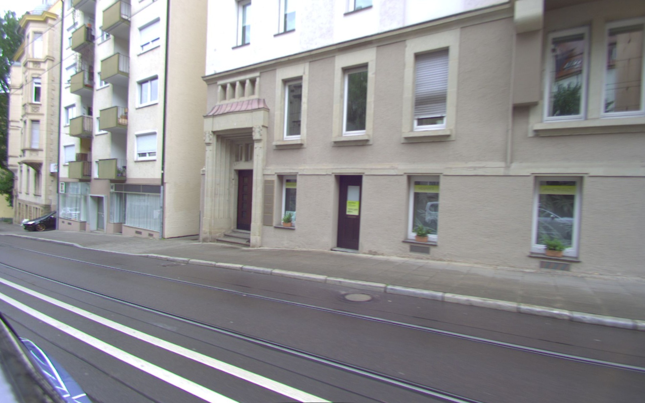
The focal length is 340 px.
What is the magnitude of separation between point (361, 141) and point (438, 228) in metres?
3.13

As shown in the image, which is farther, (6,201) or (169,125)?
(6,201)

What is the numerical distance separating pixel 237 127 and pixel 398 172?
6.26 meters

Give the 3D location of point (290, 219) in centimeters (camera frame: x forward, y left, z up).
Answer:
(1111, 89, -62)

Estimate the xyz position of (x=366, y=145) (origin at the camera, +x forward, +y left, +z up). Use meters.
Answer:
(9.57, -1.39, 1.52)

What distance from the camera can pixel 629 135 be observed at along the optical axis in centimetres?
650

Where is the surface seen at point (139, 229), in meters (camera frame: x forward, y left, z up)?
(16.83, 8.91, -1.41)

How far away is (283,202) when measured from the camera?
11.6 meters

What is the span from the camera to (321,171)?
405 inches

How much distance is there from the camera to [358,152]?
970 cm

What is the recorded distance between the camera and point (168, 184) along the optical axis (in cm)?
1545

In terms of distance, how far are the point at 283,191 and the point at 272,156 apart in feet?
4.08

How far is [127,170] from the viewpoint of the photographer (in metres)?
17.6

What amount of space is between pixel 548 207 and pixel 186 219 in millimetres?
14487

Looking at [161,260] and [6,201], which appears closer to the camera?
[161,260]

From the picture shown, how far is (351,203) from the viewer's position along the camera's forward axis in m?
10.2

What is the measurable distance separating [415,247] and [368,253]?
1274mm

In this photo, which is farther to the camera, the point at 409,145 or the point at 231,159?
the point at 231,159

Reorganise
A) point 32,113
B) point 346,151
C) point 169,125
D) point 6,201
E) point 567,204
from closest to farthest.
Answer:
point 567,204 → point 346,151 → point 169,125 → point 32,113 → point 6,201

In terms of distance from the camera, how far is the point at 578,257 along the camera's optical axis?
707 centimetres

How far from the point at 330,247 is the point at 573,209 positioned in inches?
238

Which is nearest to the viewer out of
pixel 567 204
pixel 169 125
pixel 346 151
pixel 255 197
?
pixel 567 204

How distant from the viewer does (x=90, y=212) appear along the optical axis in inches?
797
